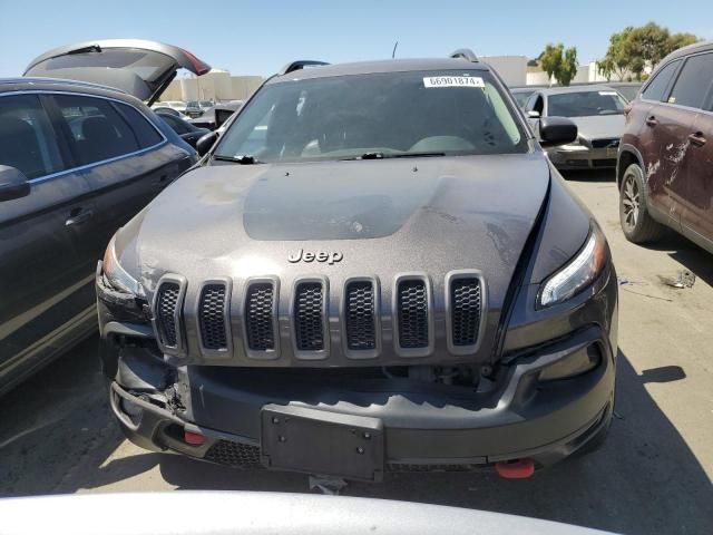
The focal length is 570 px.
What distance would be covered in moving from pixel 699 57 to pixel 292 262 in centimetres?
447

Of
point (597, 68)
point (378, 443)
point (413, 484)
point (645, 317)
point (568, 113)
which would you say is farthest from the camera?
point (597, 68)

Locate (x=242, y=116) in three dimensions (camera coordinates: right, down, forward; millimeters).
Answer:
(-703, -929, 3539)

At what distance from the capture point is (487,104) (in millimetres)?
3305

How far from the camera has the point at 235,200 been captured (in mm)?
2473

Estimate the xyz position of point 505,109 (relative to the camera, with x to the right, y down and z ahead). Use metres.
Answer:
(0.85, -0.90, 3.29)

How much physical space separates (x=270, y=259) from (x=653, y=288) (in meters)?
3.83

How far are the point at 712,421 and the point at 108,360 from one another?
9.20 feet

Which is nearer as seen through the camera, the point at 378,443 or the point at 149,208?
the point at 378,443

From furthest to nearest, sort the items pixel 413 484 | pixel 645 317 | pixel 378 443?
1. pixel 645 317
2. pixel 413 484
3. pixel 378 443

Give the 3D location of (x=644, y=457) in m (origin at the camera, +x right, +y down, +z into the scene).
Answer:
(1.29, 0.85, 2.58)

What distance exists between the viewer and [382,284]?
72.2 inches

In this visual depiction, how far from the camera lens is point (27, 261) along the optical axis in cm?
290

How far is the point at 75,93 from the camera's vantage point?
3.82m

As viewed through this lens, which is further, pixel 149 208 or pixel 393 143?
pixel 393 143

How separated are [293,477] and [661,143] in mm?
4293

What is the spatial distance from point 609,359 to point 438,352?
0.66m

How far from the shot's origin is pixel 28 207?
2.97 meters

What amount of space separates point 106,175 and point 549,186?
9.05ft

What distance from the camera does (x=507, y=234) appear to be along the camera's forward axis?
202 cm

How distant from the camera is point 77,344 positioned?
3.62m

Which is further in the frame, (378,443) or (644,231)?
(644,231)

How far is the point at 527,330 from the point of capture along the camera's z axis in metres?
1.86
